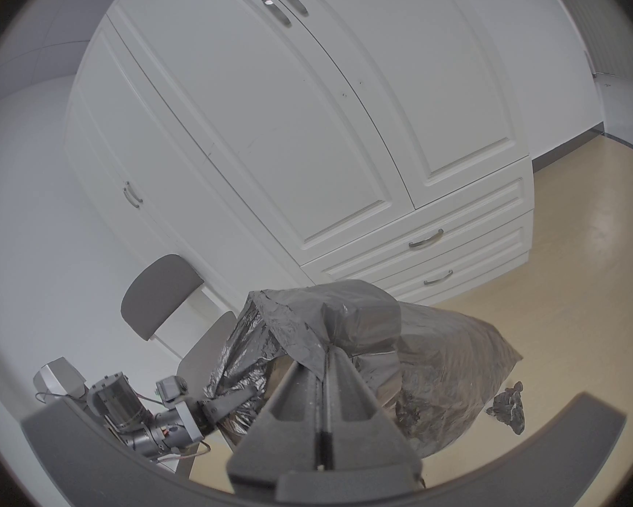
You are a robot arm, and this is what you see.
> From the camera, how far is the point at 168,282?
0.644 m
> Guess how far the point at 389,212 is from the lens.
0.482 m
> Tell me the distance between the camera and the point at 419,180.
0.420 m
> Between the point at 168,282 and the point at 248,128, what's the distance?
0.653 m
